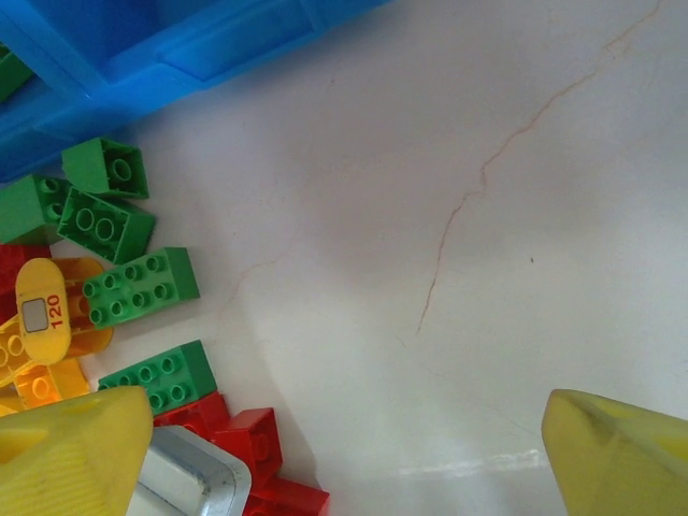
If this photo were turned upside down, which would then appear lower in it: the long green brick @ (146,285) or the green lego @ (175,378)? The long green brick
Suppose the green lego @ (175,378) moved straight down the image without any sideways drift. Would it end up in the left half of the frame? Yes
